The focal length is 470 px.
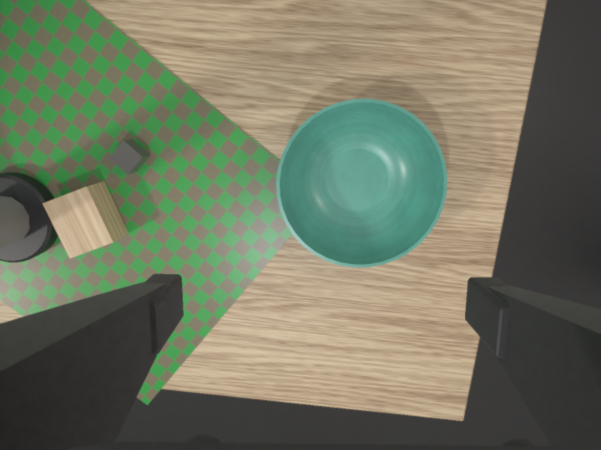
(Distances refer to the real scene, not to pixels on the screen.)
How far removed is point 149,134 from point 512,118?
0.349 m

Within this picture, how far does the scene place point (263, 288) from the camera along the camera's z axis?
0.490m

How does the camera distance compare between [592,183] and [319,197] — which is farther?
[592,183]

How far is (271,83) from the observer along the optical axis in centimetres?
44.4

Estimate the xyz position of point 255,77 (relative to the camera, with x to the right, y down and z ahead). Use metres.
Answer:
(-0.043, -0.140, 0.443)

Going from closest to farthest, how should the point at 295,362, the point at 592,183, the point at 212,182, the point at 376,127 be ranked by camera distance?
1. the point at 376,127
2. the point at 212,182
3. the point at 295,362
4. the point at 592,183

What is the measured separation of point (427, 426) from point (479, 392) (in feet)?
0.687

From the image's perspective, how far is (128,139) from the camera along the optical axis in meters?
0.459

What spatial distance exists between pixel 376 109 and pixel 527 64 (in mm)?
152

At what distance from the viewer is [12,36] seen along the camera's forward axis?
1.446 ft

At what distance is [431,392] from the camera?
20.10 inches

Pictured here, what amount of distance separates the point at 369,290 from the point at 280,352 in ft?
0.388

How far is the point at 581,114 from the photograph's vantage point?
4.392 ft

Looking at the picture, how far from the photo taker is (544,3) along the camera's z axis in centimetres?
42.0

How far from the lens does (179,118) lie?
452mm

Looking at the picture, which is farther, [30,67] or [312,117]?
[30,67]

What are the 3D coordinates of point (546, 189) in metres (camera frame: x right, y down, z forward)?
(0.731, -0.105, 1.390)
